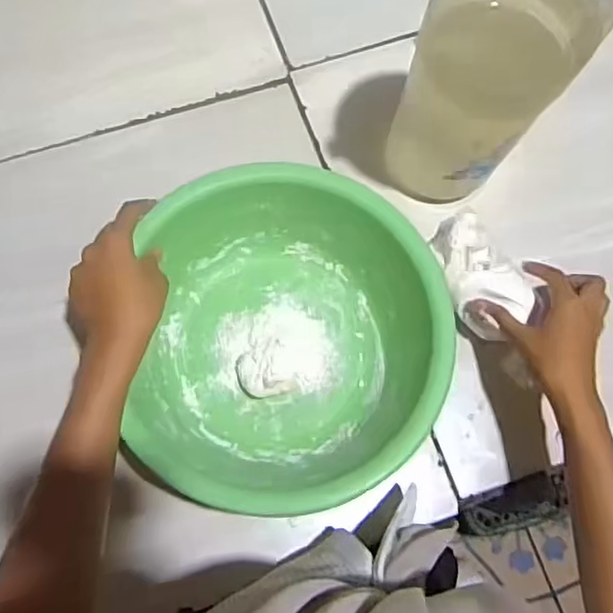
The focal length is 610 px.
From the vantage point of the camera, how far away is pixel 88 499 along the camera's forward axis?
0.44 metres

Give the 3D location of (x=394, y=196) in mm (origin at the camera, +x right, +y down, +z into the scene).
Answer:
(95, -118, 665)

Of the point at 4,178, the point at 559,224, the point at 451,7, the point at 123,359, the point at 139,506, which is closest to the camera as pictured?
the point at 123,359

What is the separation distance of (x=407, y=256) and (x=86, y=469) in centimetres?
31.7

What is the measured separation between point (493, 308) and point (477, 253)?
7.5 cm

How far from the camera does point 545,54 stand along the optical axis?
19.89 inches

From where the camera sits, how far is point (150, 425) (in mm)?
512

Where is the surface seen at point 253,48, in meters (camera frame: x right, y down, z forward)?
(-0.064, -0.315, 0.745)

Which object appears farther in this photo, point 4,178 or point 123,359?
point 4,178

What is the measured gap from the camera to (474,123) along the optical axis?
547 millimetres

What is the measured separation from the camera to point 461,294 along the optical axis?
598 millimetres

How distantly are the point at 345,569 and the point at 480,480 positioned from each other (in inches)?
7.35

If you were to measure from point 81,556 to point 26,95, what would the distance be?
540mm

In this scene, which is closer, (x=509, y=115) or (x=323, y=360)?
(x=509, y=115)

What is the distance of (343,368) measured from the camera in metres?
0.61

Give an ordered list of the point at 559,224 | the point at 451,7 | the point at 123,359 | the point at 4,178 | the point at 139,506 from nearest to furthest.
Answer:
the point at 123,359, the point at 451,7, the point at 139,506, the point at 4,178, the point at 559,224

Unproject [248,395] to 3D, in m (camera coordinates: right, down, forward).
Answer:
(-0.056, 0.086, 0.591)

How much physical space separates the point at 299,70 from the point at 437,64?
210mm

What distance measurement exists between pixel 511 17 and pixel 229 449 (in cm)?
44.1

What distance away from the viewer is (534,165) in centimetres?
72.5

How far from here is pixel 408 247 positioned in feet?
1.80

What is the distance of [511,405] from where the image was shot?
60.5cm

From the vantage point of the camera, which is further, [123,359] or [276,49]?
[276,49]
